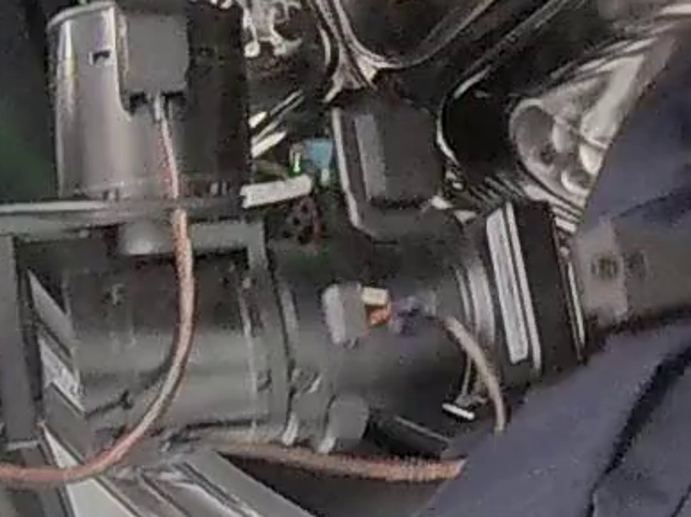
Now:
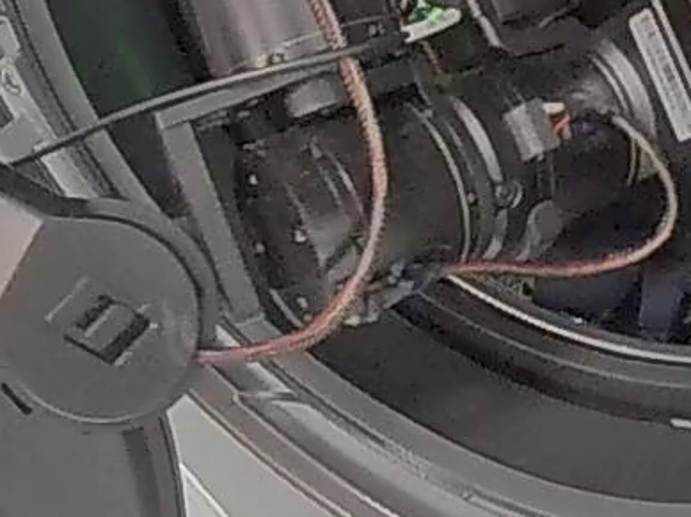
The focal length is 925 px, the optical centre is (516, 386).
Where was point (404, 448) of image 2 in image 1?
out of view
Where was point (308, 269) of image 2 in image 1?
moved
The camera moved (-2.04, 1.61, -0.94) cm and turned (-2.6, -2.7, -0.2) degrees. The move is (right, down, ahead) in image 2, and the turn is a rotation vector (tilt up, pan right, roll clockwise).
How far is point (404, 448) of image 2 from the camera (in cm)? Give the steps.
In image 1: out of view, so can't triangulate
Estimated depth ≈ 34.3 cm
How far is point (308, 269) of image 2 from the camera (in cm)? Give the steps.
In image 1: it moved, so can't triangulate
Estimated depth ≈ 23.2 cm
